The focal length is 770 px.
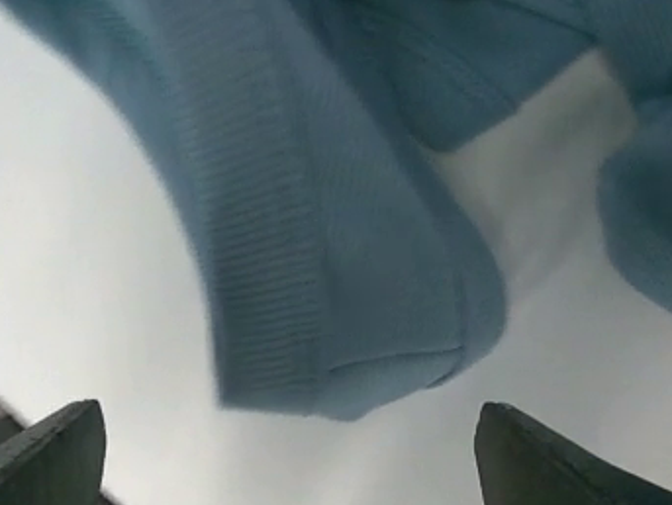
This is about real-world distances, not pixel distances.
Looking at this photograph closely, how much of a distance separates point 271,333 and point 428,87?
2.89 inches

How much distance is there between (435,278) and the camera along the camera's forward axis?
153 millimetres

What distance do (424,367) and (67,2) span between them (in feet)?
0.373

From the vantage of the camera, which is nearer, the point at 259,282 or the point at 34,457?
the point at 34,457

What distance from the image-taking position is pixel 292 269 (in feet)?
0.439

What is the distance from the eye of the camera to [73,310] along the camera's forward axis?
214mm

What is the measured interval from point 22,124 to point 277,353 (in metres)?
0.123

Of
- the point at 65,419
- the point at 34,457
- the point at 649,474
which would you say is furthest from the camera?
the point at 649,474

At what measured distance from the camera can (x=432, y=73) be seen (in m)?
0.177

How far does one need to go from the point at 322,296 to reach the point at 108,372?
10.1 cm

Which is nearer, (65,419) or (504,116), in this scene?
(65,419)

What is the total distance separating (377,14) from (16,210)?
0.115m

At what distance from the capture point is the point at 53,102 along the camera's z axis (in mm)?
213

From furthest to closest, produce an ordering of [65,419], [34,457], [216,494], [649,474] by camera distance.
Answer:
[216,494]
[649,474]
[65,419]
[34,457]

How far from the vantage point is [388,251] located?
14.7 cm

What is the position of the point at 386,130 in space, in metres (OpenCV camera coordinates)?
(0.010, -0.024, 0.156)

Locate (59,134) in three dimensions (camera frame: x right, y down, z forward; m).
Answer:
(-0.077, -0.033, 0.213)

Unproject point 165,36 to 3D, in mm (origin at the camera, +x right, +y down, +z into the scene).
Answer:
(-27, -34, 123)

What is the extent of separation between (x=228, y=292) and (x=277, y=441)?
0.079m

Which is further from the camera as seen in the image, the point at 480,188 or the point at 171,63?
the point at 480,188

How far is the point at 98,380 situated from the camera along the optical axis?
213 millimetres

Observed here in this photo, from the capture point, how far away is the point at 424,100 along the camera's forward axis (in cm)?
18.0

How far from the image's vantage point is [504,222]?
7.30 inches
